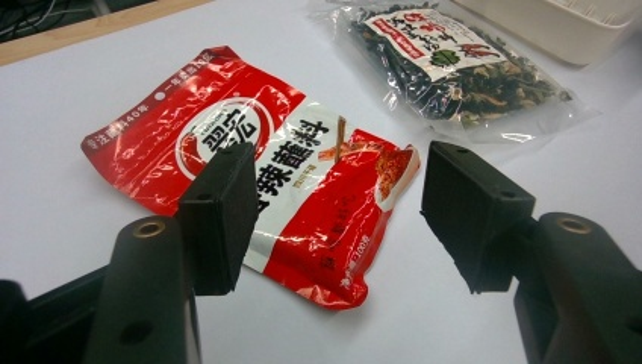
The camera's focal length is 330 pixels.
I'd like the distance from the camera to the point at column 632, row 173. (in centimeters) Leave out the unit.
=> 28.4
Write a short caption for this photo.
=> Gripper reaching toward food packets
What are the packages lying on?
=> A white tabletop
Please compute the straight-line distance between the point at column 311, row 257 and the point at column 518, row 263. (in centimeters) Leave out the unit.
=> 13.5
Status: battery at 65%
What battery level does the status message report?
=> 65%
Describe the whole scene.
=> Two black gripper fingers reach in over a white surface where a shiny red and white packet with Chinese writing lies. Behind it is a clear plastic bag of dark, dried food with a printed label. Part of a whitish plastic container shows at the top right, and a wooden edge and some dark cables at the top left.
